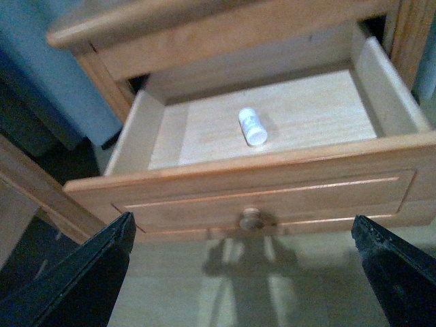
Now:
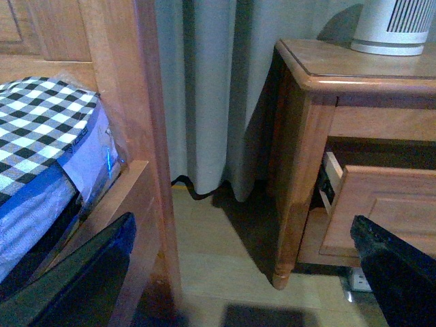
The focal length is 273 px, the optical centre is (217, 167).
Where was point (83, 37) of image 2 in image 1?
out of view
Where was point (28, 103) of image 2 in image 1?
out of view
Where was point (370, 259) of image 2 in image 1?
on the gripper
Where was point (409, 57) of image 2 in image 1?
out of view
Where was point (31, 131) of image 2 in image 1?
out of view
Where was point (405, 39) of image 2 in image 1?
out of view
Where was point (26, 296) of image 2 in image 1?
on the gripper
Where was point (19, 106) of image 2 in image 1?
out of view
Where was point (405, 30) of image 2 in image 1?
out of view
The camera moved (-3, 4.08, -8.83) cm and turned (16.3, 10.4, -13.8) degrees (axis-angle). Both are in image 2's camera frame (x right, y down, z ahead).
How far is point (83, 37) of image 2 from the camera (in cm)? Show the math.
In image 1: out of view, so can't triangulate
Depth ~ 28.2 cm
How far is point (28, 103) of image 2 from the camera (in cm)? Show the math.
In image 1: out of view, so can't triangulate
Depth ~ 26.4 cm
